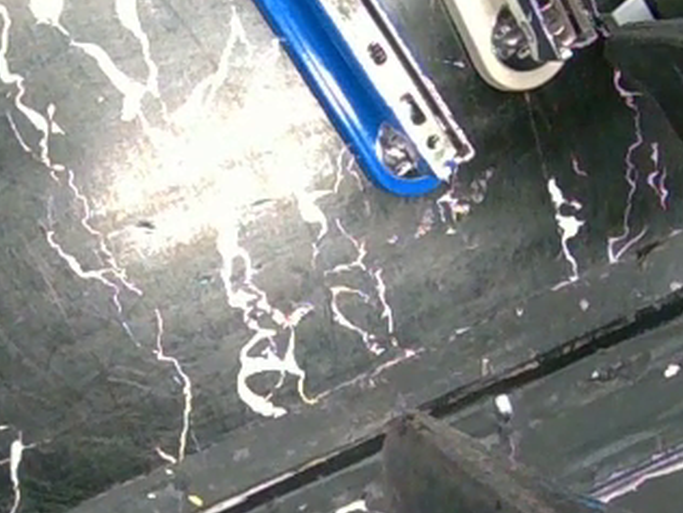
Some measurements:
| the point at (649, 390) range from camera (mm) | 443 |
| the point at (253, 466) to the point at (565, 379) dist (mm) | 139 |
| the point at (186, 37)–the point at (649, 390) distance (mm) | 255 |
| the point at (351, 353) distance from the point at (193, 35) (mm) | 140 |
| farther object (the point at (253, 466) | the point at (186, 37)) | point at (253, 466) |
| distance from camera to the point at (351, 353) (mm) | 385 |
| the point at (193, 35) depth (from camera) (mm) | 331 |
